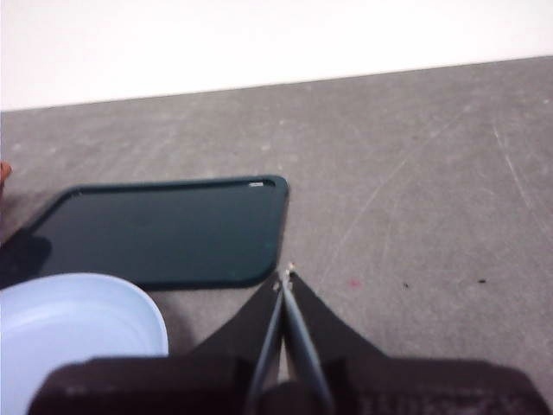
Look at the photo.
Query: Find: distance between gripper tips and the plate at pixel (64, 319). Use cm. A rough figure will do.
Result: 24 centimetres.
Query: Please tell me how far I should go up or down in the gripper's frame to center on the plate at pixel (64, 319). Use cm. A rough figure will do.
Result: Down by 11 centimetres.
